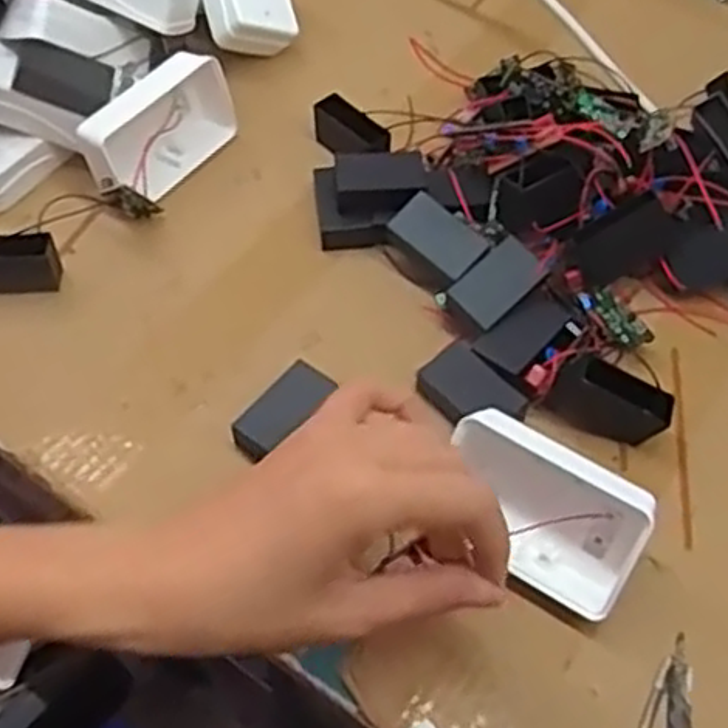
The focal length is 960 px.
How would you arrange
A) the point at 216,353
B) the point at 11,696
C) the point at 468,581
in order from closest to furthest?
1. the point at 468,581
2. the point at 216,353
3. the point at 11,696

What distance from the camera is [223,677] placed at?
1.12m

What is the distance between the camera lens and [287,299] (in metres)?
0.51

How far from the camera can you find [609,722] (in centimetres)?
39.2

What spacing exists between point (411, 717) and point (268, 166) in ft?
1.04

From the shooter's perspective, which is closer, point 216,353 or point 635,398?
point 635,398

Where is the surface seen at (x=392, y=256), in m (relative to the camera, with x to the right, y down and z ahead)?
(0.016, -0.060, 0.531)

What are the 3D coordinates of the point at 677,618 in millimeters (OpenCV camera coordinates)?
(136, 110, 417)

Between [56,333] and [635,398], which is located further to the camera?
[56,333]

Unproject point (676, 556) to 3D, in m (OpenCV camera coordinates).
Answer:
(0.141, 0.087, 0.433)

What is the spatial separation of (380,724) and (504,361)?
0.17 metres

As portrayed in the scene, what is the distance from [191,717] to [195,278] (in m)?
0.74

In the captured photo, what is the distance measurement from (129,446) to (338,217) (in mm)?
163

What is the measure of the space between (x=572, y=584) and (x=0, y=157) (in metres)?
0.38

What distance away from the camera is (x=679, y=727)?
31.4cm

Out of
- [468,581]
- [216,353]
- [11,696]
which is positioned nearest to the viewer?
[468,581]

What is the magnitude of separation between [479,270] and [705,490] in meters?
0.15

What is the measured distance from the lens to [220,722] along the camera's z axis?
110.3 cm

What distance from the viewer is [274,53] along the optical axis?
616mm

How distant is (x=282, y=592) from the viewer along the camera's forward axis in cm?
33.6

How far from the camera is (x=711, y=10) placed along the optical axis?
65.7cm

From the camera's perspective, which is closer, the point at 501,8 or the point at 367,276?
the point at 367,276

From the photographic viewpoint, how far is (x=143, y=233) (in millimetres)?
541
